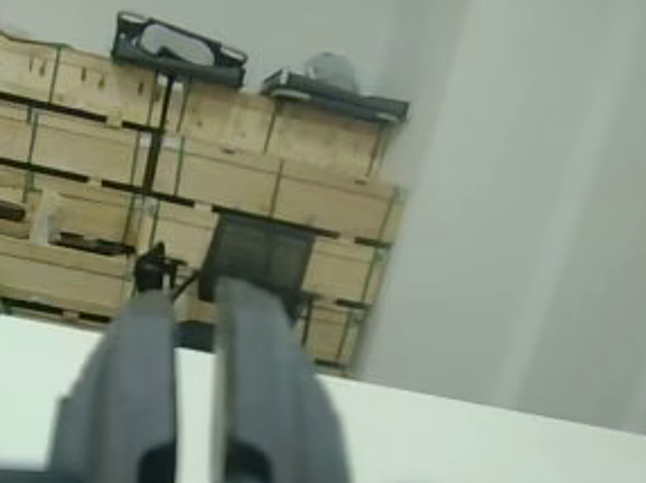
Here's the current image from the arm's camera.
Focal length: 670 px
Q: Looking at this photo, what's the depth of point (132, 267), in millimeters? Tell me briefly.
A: The depth of point (132, 267) is 3041 mm.
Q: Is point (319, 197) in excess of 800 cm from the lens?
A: no
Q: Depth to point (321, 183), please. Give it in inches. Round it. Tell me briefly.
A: The z-distance from the camera to point (321, 183) is 132 in.
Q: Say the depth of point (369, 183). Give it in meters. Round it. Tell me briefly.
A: The camera is separated from point (369, 183) by 3.40 m.
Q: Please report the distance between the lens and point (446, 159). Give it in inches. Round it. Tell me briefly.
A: Point (446, 159) is at a depth of 128 in.
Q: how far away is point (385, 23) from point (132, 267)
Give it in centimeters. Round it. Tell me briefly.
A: The vector from point (132, 267) to point (385, 23) has a length of 189 cm.
